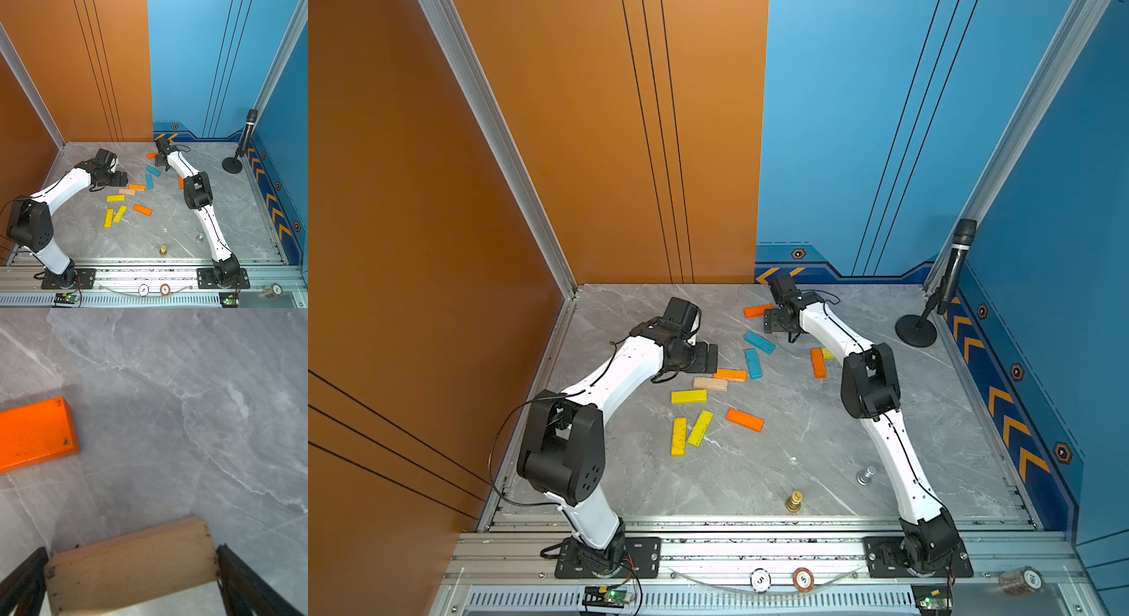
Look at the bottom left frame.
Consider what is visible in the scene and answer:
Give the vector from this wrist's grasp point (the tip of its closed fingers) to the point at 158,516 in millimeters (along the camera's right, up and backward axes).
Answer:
(13, 17, -15)

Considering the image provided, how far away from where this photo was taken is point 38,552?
0.08m

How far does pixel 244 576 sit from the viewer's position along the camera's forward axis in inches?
3.08

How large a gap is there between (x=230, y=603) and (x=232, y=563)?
20mm

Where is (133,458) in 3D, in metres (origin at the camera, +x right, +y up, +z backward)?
(-0.014, 0.002, -0.111)

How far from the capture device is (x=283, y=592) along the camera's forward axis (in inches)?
4.67

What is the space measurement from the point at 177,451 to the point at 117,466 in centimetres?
4.0

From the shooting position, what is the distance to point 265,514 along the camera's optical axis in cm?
12.1

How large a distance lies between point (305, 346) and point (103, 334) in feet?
0.47

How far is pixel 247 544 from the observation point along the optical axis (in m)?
0.12

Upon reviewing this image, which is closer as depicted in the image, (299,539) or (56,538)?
(56,538)

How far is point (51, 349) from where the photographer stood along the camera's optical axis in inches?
4.25

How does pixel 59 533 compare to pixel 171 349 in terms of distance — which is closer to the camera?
pixel 59 533

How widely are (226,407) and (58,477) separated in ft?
0.39

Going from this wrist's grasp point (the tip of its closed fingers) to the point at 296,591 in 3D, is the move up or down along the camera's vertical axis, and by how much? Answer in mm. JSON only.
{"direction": "down", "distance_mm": 26}

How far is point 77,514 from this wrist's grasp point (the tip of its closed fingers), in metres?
0.04

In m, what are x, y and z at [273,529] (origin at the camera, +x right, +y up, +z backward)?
(0.075, -0.040, -0.121)

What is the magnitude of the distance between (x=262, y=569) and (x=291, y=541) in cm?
2.6

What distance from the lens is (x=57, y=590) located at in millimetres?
79

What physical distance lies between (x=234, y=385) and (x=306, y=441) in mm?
60

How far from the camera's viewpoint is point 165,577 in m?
0.09

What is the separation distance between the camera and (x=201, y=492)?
11.6cm

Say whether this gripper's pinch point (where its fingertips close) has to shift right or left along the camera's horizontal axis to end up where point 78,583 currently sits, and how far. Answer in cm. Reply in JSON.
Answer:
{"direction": "left", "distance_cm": 2.6}

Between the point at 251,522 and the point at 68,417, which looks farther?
the point at 251,522

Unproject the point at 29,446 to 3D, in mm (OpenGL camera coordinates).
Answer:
(-69, 8, -88)
